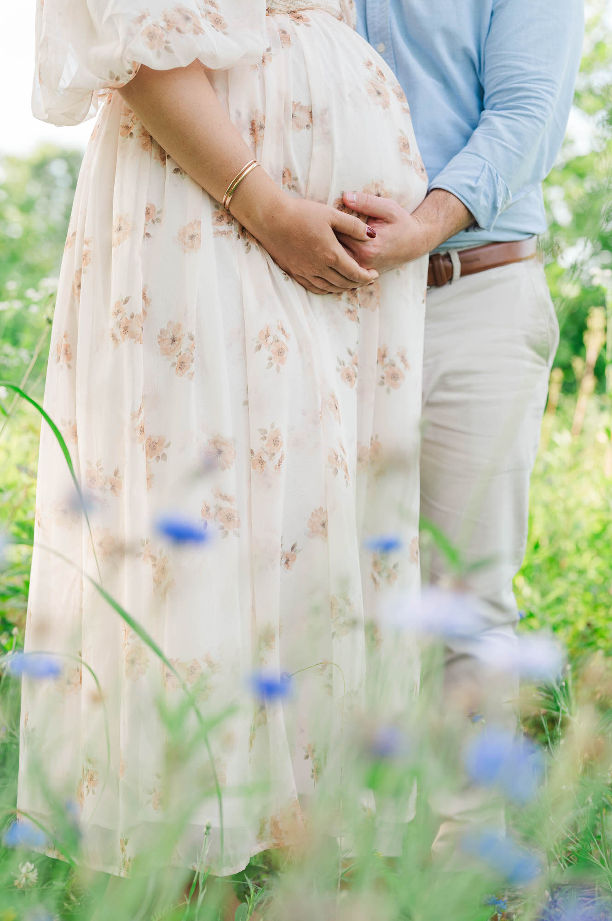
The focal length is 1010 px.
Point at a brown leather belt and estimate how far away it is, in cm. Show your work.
Location: (479, 259)
Endpoints: (429, 272), (536, 245)
Span in the image = sqrt((536 - 429)^2 + (272 - 245)^2) = 110 px
Physical span: about 18.8 cm
Distance = focal length * physical span / span in the image = 1010 * 18.8 / 110 = 172.6 cm
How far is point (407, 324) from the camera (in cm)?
159.3
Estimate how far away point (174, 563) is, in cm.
138.9
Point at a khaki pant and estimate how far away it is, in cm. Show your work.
Location: (485, 466)
Endpoints: (443, 848), (499, 268)
Span in the image = sqrt((499 - 443)^2 + (848 - 268)^2) = 583 px
Physical span: about 98.9 cm
Distance = focal length * physical span / span in the image = 1010 * 98.9 / 583 = 171.3 cm
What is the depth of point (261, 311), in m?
1.46
